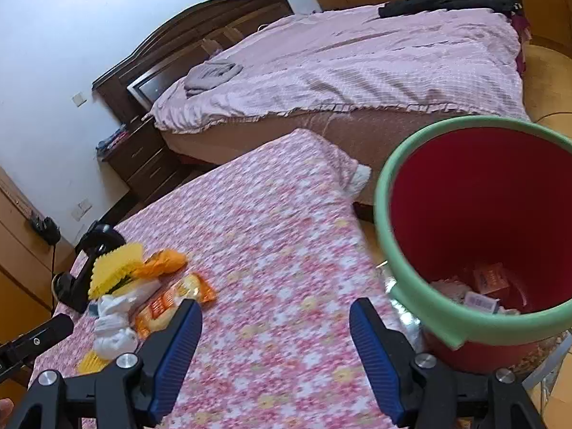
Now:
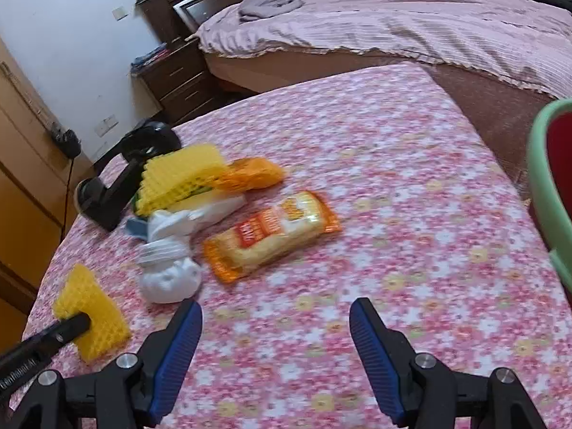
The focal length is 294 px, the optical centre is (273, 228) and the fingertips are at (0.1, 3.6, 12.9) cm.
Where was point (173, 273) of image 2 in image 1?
[119, 337]
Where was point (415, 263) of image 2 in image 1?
[261, 317]
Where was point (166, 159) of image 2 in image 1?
[106, 257]
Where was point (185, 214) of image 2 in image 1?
[125, 298]
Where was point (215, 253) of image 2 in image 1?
[142, 324]
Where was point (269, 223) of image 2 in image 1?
[168, 300]
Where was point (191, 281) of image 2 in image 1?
[131, 343]
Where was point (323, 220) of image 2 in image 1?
[200, 293]
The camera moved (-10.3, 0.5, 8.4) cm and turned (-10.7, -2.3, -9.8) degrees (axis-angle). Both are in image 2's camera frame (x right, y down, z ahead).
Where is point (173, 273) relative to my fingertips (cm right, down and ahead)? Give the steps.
In image 1: (119, 337)
Lens distortion: too large to triangulate
Depth by eye ≈ 21.2 cm
Right of the camera ≈ -7.6 cm
Down from the camera ≈ 3.4 cm
From the fingertips = (right, down, depth) − fingertips = (-7.6, 3.4, 21.2) − (0.1, 3.6, 12.9) = (-7.7, -0.2, 8.3) cm
Would the fingertips close on that exact spot? no
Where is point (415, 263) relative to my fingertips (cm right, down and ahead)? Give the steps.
In image 1: (261, 317)
Lens distortion: too large to triangulate
Depth by eye ≈ 17.6 cm
Right of the camera ≈ 9.3 cm
Down from the camera ≈ 2.3 cm
From the fingertips = (right, down, depth) − fingertips = (9.3, 2.3, 17.6) − (0.1, 3.6, 12.9) = (9.2, -1.3, 4.7) cm
Would the fingertips close on that exact spot? no
